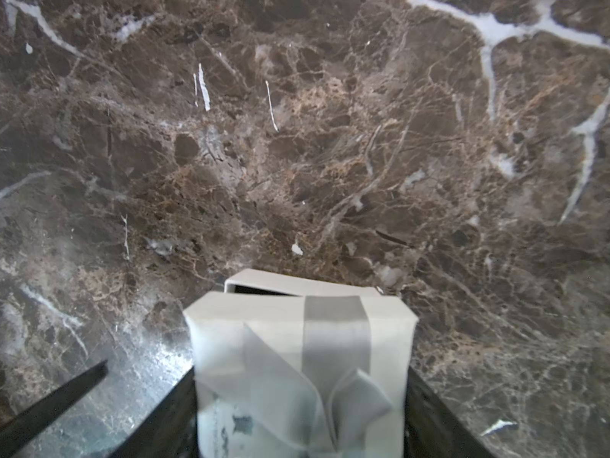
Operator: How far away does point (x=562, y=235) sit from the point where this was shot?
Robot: Roughly 135 millimetres
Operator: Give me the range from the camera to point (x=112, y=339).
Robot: Roughly 153 millimetres
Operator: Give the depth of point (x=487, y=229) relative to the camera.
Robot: Roughly 138 millimetres
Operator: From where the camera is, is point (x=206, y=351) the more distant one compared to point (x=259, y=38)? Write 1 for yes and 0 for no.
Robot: 0
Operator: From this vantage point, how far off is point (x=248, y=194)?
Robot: Roughly 147 millimetres
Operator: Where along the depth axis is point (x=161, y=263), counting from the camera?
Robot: Roughly 151 millimetres
